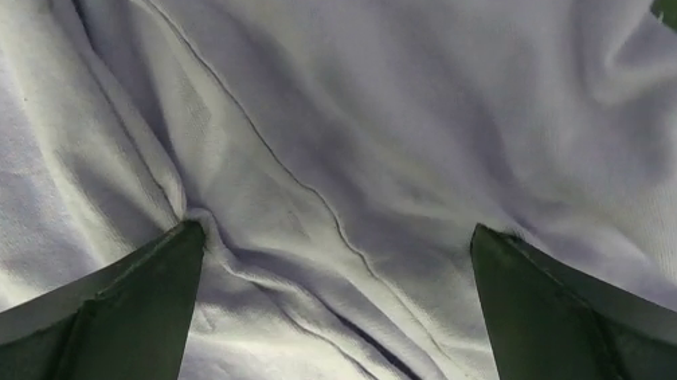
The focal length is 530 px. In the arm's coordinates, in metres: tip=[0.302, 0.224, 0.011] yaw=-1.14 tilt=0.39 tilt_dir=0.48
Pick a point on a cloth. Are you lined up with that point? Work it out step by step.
Cloth: at (349, 51)
Spot straight below the gripper: (335, 236)
Gap right in the picture ≈ 0.004 m
Gap up in the picture ≈ 0.055 m
Picture right, in the arm's axes = (cos(yaw), sin(yaw)) = (cos(-1.14), sin(-1.14)) = (0.418, -0.909)
Picture up, in the arm's axes = (-sin(yaw), cos(yaw)) = (0.909, 0.418)
Move = gap right · picture right + gap up · picture up = 0.004 · (0.418, -0.909) + 0.055 · (0.909, 0.418) = (0.052, 0.019) m
Goal = tip + move = (0.302, 0.224) + (0.052, 0.019) = (0.354, 0.243) m
Distance to move = √(0.052² + 0.019²) = 0.055 m
Lined up (within 0.02 m)? 0.055 ≥ 0.02, so no
